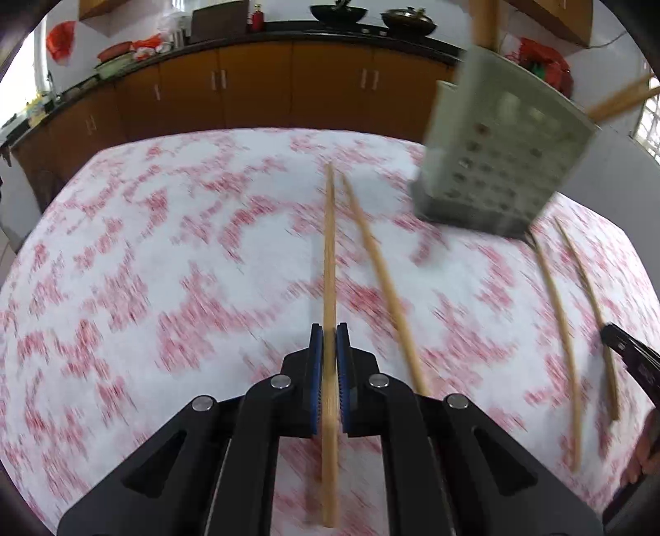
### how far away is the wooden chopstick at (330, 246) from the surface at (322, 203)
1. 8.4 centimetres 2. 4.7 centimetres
2.

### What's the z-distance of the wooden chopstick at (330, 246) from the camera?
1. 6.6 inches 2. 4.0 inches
1.

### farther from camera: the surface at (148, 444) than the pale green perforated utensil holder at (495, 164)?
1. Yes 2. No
2.

